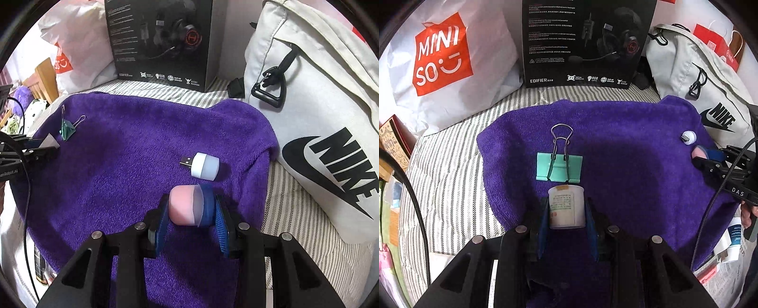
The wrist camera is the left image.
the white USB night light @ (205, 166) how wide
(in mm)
22 millimetres
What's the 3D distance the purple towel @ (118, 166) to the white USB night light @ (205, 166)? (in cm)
Just about 9.4 centimetres.
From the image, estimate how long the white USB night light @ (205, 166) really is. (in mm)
Best guess, 37 millimetres.
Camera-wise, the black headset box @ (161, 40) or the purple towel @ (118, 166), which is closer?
I'd say the purple towel.
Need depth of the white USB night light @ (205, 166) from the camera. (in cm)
Roughly 12.6 centimetres.
